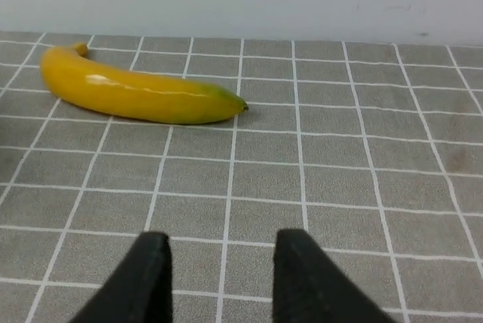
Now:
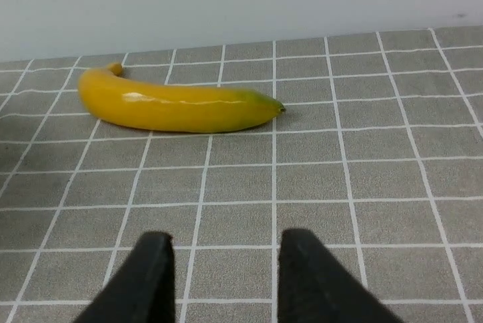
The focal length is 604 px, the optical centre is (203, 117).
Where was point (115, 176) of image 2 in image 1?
[71, 157]
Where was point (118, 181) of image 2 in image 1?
[73, 163]
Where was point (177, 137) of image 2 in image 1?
[137, 124]
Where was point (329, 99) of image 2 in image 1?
[292, 102]
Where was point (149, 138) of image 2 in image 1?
[109, 123]
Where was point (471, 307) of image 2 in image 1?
[410, 317]
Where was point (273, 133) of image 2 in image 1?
[234, 130]
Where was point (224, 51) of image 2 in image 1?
[192, 43]
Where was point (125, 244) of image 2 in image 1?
[75, 227]
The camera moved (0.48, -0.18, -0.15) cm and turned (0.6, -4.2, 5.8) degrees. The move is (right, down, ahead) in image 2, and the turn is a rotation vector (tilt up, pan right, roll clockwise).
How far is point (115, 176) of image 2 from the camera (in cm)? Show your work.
Match in image 1: (71, 157)
Lens distortion: small
With the camera's turn undone = (71, 157) rotated by (-0.6, 4.2, -5.8) degrees = (122, 174)
Parallax in x = 122 − 115 = 7 px, too small to triangulate
Depth ≈ 41.5 cm
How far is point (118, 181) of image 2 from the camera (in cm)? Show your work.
Match in image 1: (73, 163)
Lens distortion: small
With the camera's turn undone = (73, 163) rotated by (-0.6, 4.2, -5.8) degrees = (124, 179)
Parallax in x = 124 − 118 = 6 px, too small to triangulate
Depth ≈ 41.0 cm
